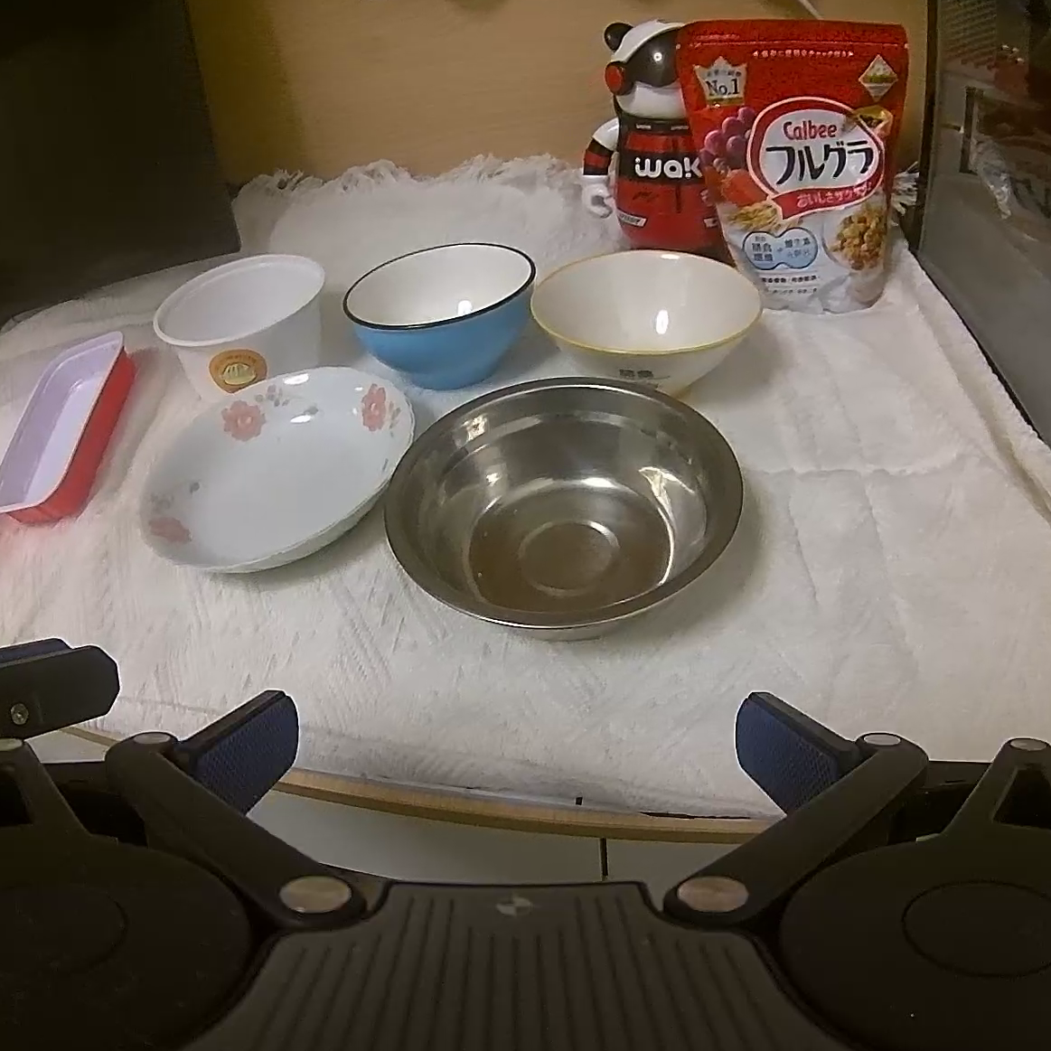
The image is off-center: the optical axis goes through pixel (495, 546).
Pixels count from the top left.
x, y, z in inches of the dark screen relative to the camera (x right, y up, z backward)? (-21.4, 17.3, -18.5)
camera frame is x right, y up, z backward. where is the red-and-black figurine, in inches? (4.2, 11.8, -18.4)
